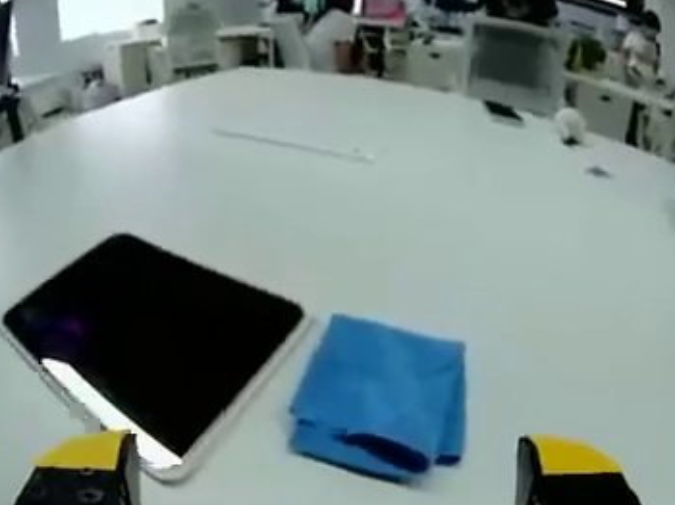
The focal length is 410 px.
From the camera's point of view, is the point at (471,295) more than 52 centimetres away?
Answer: No
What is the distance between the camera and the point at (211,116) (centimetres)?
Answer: Around 74.4 centimetres
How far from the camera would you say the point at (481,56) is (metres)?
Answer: Around 1.530 metres
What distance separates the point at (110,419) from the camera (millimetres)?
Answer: Around 205 millimetres
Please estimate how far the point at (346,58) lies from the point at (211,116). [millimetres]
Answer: Around 1580 millimetres
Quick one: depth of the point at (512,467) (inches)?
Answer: Around 7.8 inches
